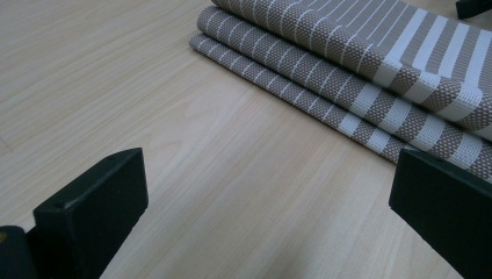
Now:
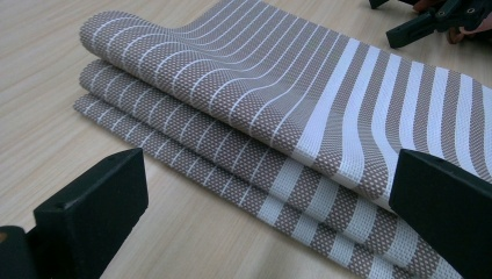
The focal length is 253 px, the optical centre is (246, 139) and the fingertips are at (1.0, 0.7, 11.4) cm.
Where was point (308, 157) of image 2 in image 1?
[393, 69]
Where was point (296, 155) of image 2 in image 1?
[382, 68]
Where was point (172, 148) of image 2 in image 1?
[269, 74]
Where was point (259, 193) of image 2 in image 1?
[341, 110]
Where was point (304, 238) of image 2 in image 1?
[378, 146]
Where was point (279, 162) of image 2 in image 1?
[360, 84]
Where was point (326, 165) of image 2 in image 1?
[408, 75]
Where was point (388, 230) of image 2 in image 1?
[454, 138]
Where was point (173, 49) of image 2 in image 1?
out of view
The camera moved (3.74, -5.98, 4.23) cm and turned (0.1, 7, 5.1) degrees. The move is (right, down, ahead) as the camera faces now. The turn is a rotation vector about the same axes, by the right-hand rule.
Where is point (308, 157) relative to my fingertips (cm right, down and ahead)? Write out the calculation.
Same point in image 1: (393, 69)
Lens distortion: small
With the camera's turn undone = (393, 69) rotated by (-0.1, -7, -5.1) degrees = (348, 63)
Parallax in y = 63 - 157 = -94 px
Pixels from centre = 63 - 139 = -76 px
Depth = (focal length * move down - pixels from centre * move ahead) / parallax = (253 * (-5.98) - (-76) * 4.23) / (-94) = (-1512.94 - (-321.48)) / (-94) = -1191.46 / (-94) = 12.7 cm
Right of the camera = (x - centre x) * depth / focal length = (308 - 246) * 12.7 / 253 = 3.1 cm
Down from the camera = (y - centre y) * depth / focal length = (157 - 139) * 12.7 / 253 = 0.9 cm
Offset = (right, down, depth) - fingertips = (3.1, 0.9, 12.7) - (1.0, 0.7, 11.4) = (2.1, 0.2, 1.3) cm
Would the fingertips close on that exact spot? maybe
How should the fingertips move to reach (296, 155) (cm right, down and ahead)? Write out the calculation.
Same point in image 1: (382, 68)
Lens distortion: small
With the camera's turn undone = (382, 68) rotated by (-0.1, -7, -5.1) degrees = (338, 62)
Parallax in y = 62 - 155 = -93 px
Pixels from centre = 62 - 139 = -77 px
Depth = (focal length * move down - pixels from centre * move ahead) / parallax = (253 * (-5.98) - (-77) * 4.23) / (-93) = (-1512.94 - (-325.71)) / (-93) = -1187.23 / (-93) = 12.8 cm
Right of the camera = (x - centre x) * depth / focal length = (296 - 246) * 12.8 / 253 = 2.5 cm
Down from the camera = (y - centre y) * depth / focal length = (155 - 139) * 12.8 / 253 = 0.8 cm
Offset = (right, down, depth) - fingertips = (2.5, 0.8, 12.8) - (1.0, 0.7, 11.4) = (1.5, 0.1, 1.4) cm
Would the fingertips close on that exact spot? maybe
